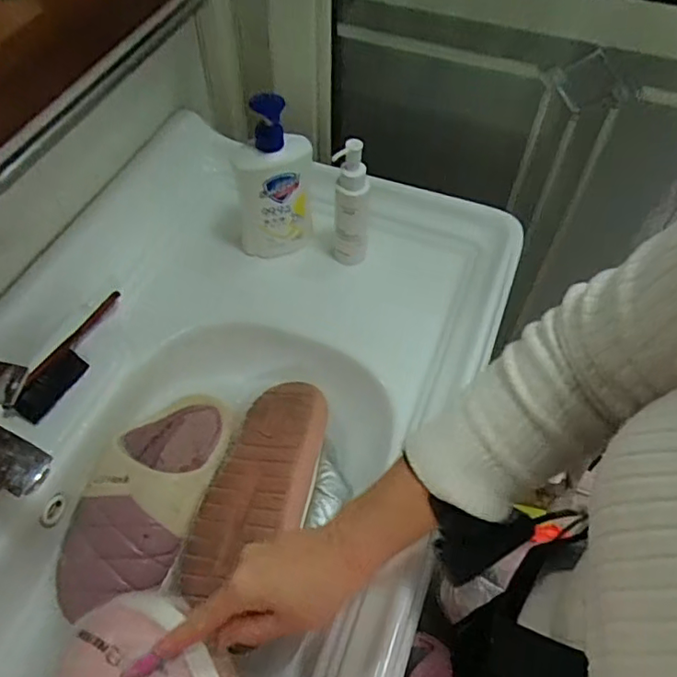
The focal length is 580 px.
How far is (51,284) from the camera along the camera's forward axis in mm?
652

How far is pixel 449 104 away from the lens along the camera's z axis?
0.79m

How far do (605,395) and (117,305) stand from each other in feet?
1.68

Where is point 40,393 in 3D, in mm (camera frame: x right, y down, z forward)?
(-293, 54, 570)

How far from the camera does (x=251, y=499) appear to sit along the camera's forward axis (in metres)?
0.57

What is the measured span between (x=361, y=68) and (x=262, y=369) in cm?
43.6

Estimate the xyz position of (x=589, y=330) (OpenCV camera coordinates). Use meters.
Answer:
(0.141, -0.004, 0.326)

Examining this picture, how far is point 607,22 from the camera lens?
59.2cm

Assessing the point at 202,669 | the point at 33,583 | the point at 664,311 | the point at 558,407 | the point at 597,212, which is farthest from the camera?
the point at 597,212

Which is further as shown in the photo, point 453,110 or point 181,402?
point 453,110

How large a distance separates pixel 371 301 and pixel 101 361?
0.35 metres

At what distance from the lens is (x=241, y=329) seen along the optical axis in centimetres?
67.2

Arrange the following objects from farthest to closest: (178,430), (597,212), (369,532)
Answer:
(597,212) → (178,430) → (369,532)

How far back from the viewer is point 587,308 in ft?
1.08

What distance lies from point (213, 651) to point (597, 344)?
1.185ft

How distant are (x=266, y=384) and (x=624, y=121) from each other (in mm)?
506

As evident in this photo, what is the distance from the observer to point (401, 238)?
74.7cm

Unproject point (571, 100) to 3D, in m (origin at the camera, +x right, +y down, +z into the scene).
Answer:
(0.277, -0.283, 0.689)

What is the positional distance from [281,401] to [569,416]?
14.16 inches

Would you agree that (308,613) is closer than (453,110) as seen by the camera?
Yes

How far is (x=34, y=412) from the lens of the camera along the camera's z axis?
1.856 feet

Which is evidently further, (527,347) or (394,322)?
(394,322)

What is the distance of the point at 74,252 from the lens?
67.5cm
